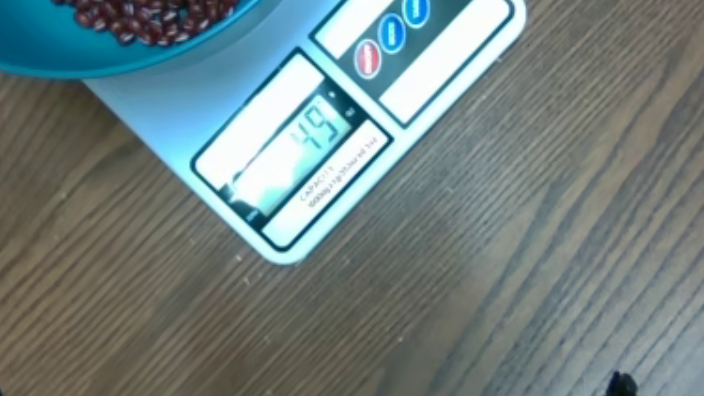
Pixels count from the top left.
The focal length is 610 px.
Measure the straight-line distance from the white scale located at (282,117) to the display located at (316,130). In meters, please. approximately 0.015 m
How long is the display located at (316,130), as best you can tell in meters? approximately 0.054 m
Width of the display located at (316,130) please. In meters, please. approximately 0.021 m
